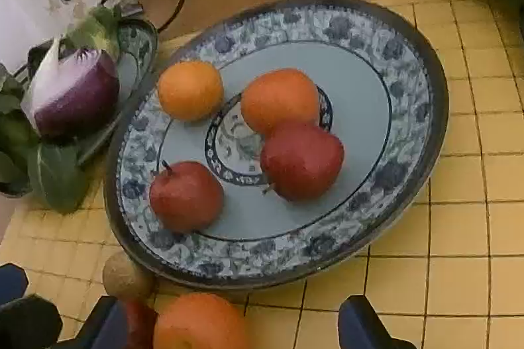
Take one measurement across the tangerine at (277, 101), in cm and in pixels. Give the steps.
Real span ~ 3.4 cm
Edge pixels: (241, 111), (317, 91)
Span in the image = sqrt((317 - 241)**2 + (111 - 91)**2) = 79 px
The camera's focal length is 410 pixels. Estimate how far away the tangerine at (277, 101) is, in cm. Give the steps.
Distance from the camera = focal length * real span / span in the image = 410 * 3.4 / 79 = 17.6 cm
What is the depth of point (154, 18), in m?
0.342
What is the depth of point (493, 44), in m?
0.167
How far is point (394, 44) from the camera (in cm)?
18.0
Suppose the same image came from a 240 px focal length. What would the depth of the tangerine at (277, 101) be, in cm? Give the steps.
Distance from the camera = focal length * real span / span in the image = 240 * 3.4 / 79 = 10.3 cm
